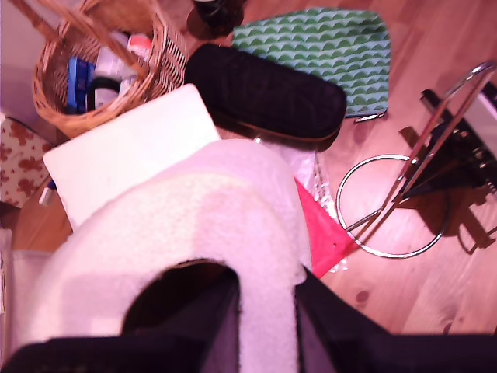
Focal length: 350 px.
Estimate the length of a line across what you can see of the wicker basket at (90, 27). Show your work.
True span ≈ 20.1 cm
Edges: (35, 70), (179, 35)
Span in pixels = √((179 − 35)² + (70 − 35)²) = 148 px
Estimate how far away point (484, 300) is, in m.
0.406
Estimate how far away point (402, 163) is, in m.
0.470
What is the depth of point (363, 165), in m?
0.478
